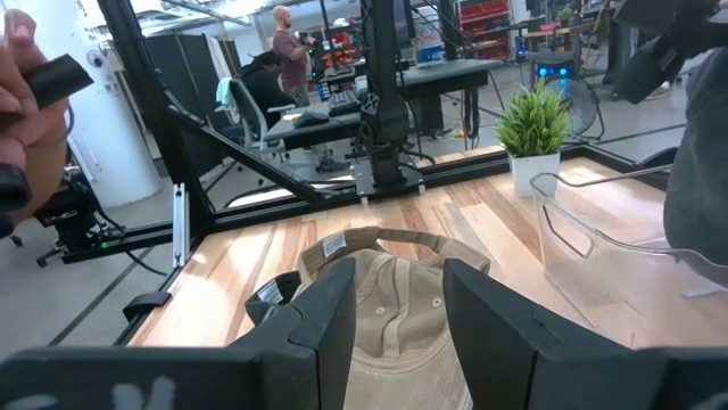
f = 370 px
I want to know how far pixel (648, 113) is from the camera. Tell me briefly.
Relative to the camera, pixel (648, 113) sits at a depth of 330 centimeters.

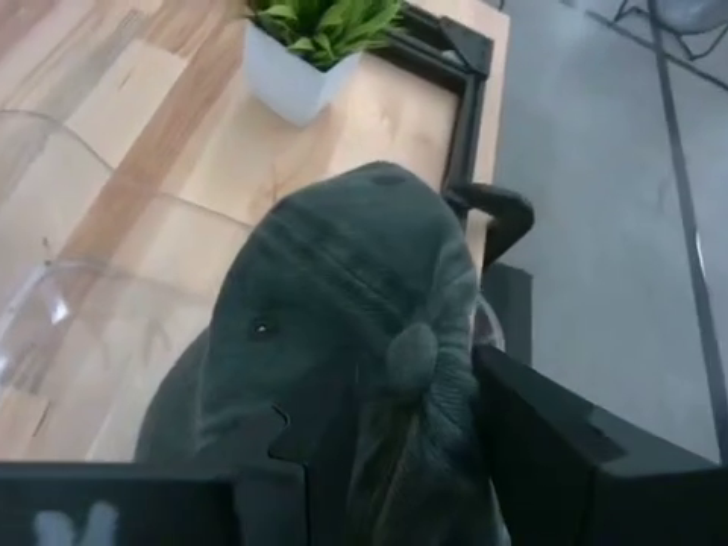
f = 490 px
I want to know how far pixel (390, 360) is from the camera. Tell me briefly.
Relative to the camera, pixel (390, 360) sits at a depth of 10 centimeters.

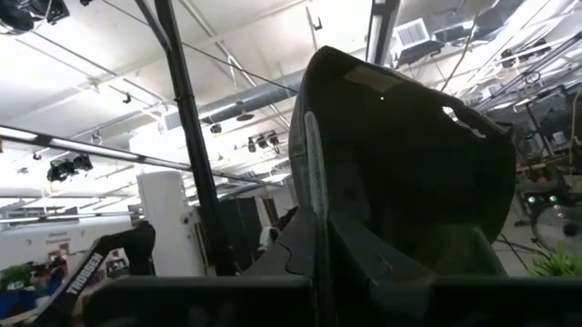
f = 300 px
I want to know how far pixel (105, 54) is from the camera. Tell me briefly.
Relative to the camera, pixel (105, 54) sits at a depth of 272 centimeters.

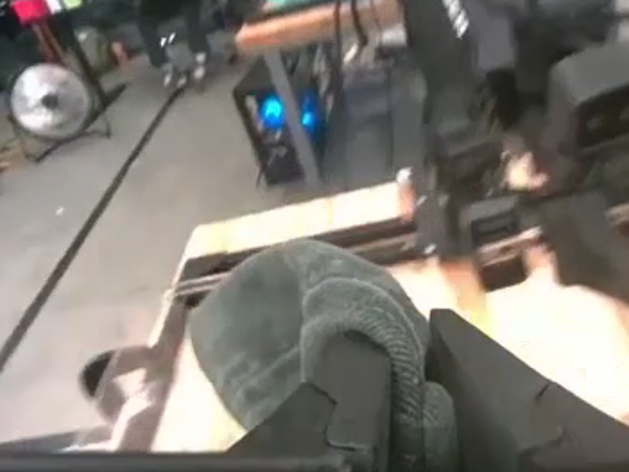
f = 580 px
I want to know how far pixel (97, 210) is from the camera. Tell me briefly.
Relative to the camera, pixel (97, 210) sits at a depth of 320 centimeters.

